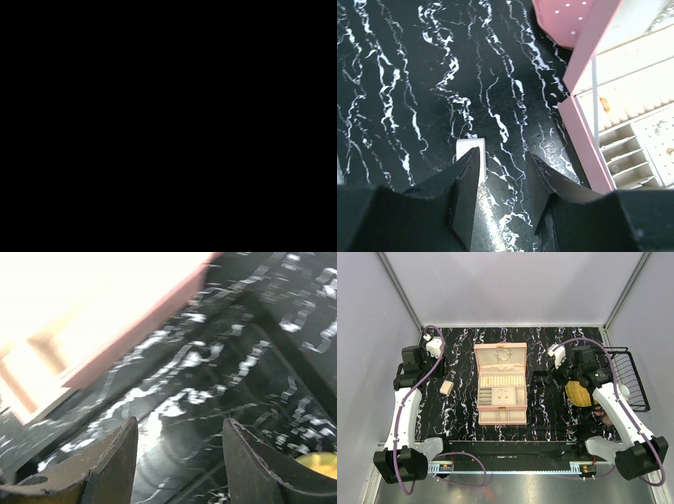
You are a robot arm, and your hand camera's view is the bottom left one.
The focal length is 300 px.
Input: lateral offset of the case at [87, 289] from the gripper fingers, in millimeters?
Output: 84 mm to the left.
Input: What is the distance between the camera and the case at [87, 289], in millimeters?
Output: 273 mm.
